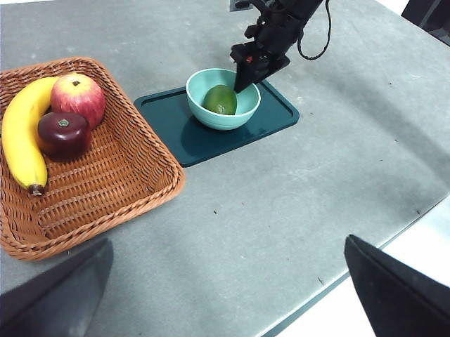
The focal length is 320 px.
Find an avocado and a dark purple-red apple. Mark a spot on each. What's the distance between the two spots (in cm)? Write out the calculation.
Avocado: pixel (221, 99), depth ≈ 50.1 cm
Dark purple-red apple: pixel (63, 135), depth ≈ 38.4 cm
Difference across the image ≈ 19.8 cm
Depth difference = 50.1 - 38.4 = 11.7 cm
Distance = √(difference across the image² + depth difference²) = √(19.8² + 11.7²) = 23.0 cm
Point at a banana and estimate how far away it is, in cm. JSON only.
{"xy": [17, 133], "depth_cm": 39.0}
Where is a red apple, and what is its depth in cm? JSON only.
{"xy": [78, 97], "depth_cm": 41.7}
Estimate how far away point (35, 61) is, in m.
0.556
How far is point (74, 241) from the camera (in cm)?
31.5
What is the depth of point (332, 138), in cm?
56.7
